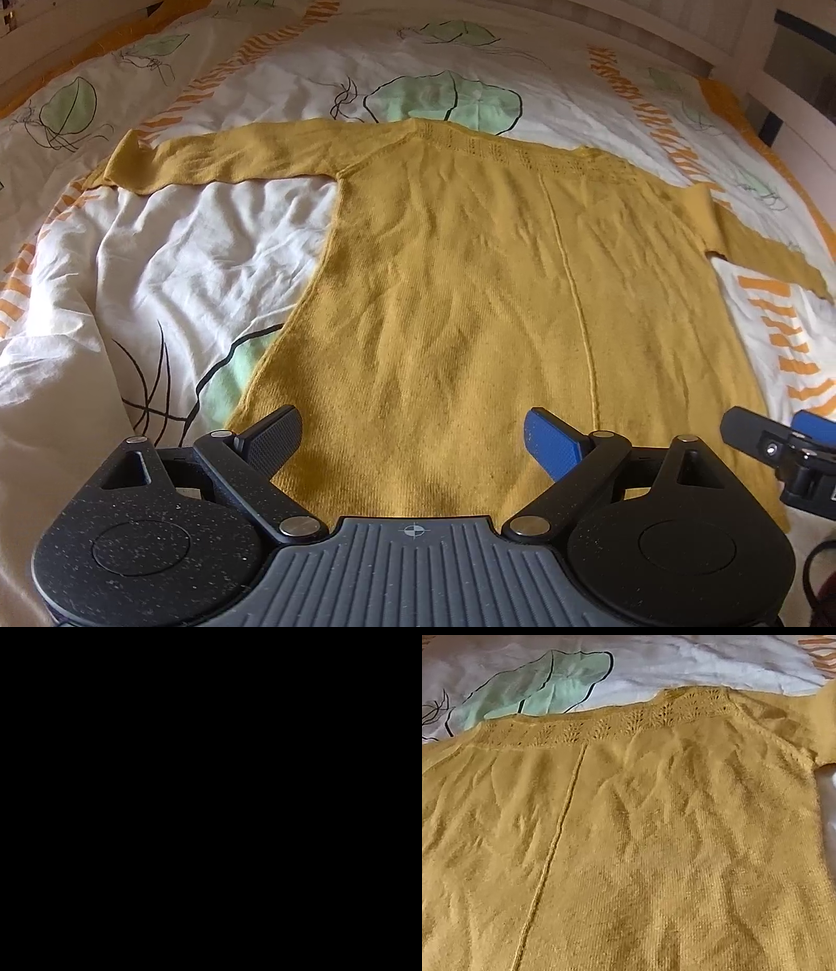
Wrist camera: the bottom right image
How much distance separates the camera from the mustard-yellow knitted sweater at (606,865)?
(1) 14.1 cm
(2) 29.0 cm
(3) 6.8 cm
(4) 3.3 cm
2
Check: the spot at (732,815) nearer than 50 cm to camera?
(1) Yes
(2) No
1
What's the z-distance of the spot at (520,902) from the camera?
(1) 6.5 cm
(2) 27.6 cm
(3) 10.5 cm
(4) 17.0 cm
2
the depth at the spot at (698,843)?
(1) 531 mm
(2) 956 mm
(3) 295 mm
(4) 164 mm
3
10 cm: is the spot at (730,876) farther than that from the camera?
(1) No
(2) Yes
2
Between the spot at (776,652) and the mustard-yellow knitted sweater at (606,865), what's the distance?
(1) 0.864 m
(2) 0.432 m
2
